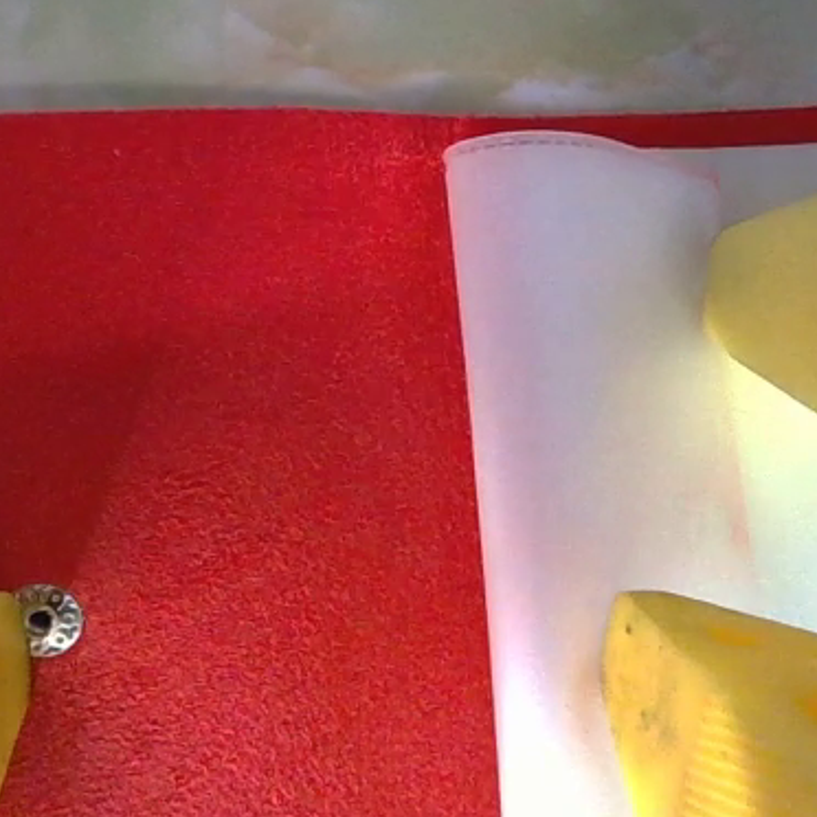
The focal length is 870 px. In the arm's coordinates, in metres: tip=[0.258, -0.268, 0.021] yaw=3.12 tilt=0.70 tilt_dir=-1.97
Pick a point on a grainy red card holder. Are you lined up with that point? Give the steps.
Grainy red card holder: at (170, 356)
Spot straight below the gripper: (294, 572)
Error right in the image ~ -0.016 m
Error up in the image ~ 0.025 m
Image right, in the arm's axes = (cos(yaw), sin(yaw)) = (cos(3.12), sin(3.12)) = (-1.000, 0.022)
Image up, in the arm's axes = (-sin(yaw), cos(yaw)) = (-0.022, -1.000)
Move = error right * image right + error up * image up = -0.016 * (-1.000, 0.022) + 0.025 * (-0.022, -1.000) = (0.015, -0.025) m
Goal = tip + move = (0.258, -0.268) + (0.015, -0.025) = (0.273, -0.293) m
Distance to move = sqrt(0.015**2 + (-0.025)**2) = 0.029 m
Lined up (within 0.02 m)? 0.029 >= 0.02, so no
